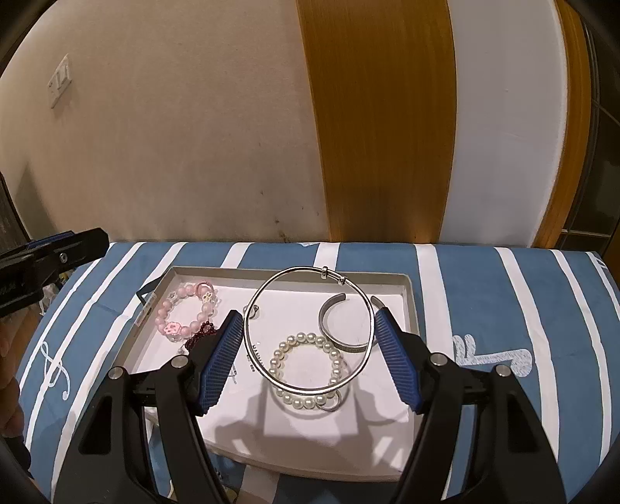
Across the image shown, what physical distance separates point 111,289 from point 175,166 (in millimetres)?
248

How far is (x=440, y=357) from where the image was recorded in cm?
7.1

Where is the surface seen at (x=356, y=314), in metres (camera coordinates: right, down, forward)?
(0.048, 0.063, 0.233)

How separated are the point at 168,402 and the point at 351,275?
8.33 inches

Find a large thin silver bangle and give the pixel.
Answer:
[324, 271]

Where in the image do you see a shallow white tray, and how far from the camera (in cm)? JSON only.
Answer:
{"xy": [411, 310], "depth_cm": 20.6}

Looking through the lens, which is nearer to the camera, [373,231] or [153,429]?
[153,429]

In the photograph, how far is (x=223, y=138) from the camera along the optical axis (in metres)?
0.292

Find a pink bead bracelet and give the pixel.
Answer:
[173,329]

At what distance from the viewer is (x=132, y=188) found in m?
0.381

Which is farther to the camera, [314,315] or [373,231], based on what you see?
[373,231]

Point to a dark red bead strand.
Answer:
(198,337)

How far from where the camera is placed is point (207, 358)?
0.076 meters

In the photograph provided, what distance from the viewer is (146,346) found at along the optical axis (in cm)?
22.4

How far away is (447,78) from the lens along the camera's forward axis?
17.2 centimetres

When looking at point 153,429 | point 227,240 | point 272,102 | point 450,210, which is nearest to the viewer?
point 153,429

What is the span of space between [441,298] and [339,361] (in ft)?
0.435

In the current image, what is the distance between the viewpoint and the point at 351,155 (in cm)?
26.2

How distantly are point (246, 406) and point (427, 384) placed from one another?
169 millimetres

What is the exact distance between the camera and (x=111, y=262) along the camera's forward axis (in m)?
0.378

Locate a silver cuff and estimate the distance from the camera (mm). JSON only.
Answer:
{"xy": [324, 322], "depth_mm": 232}

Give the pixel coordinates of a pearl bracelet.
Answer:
[276, 363]

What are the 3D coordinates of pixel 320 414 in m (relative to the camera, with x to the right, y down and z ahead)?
(0.009, 0.131, 0.162)
